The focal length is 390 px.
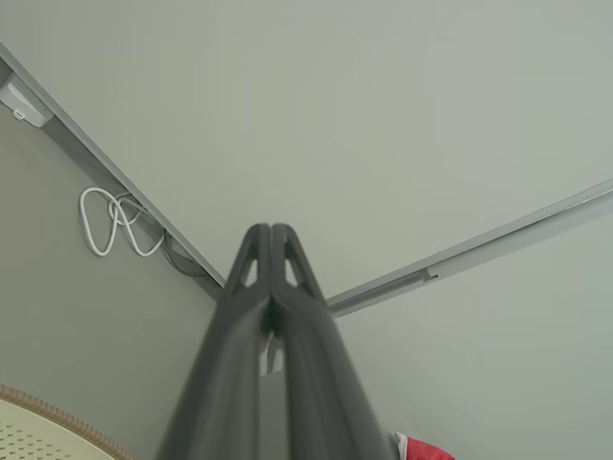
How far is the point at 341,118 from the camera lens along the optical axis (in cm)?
70.0

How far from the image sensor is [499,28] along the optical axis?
613mm

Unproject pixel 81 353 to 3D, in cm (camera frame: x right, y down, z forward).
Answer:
(-36.1, 20.0, 60.9)

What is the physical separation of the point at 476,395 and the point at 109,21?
129.3 centimetres

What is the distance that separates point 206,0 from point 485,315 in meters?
0.915

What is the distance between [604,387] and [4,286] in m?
1.458

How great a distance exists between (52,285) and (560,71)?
0.910 meters

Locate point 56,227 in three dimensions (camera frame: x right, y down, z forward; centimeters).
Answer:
(-44.1, -0.4, 65.6)

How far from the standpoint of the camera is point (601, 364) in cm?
107.7

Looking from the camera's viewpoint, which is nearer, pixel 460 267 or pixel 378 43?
pixel 378 43

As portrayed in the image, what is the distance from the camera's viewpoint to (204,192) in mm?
785

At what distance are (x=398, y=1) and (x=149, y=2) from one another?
0.394 m

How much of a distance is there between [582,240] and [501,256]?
0.534 ft

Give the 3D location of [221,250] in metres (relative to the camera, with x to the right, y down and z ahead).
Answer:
(-0.191, 0.045, 0.874)

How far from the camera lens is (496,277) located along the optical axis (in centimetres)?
91.2

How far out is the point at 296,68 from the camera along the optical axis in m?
0.646

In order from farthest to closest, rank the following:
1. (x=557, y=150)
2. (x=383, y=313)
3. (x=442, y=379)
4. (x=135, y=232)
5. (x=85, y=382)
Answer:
(x=442, y=379), (x=383, y=313), (x=135, y=232), (x=557, y=150), (x=85, y=382)

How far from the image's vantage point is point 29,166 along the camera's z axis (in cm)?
65.4

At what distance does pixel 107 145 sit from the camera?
721 mm

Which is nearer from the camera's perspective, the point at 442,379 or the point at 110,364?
the point at 110,364

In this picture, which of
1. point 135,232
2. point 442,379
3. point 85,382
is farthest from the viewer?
point 442,379

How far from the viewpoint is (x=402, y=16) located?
60.4 cm

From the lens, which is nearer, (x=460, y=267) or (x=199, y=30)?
(x=199, y=30)
